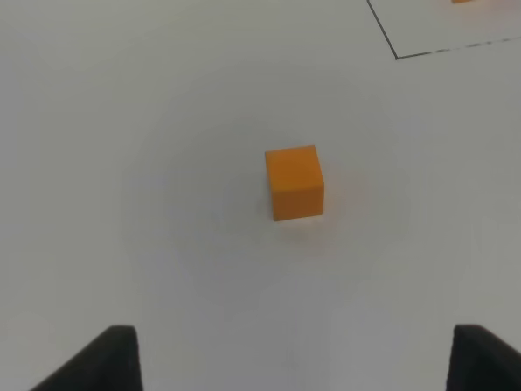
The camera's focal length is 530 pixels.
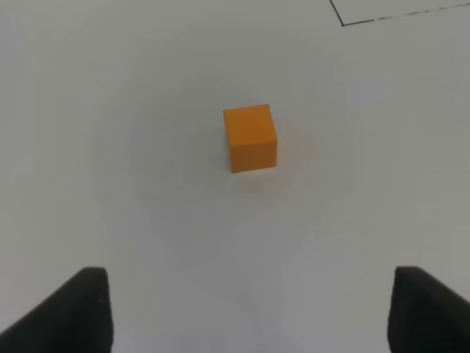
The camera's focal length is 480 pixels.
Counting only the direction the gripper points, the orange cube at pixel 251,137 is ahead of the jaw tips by 10 inches.
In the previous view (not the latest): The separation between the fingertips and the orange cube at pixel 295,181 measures 10 inches.
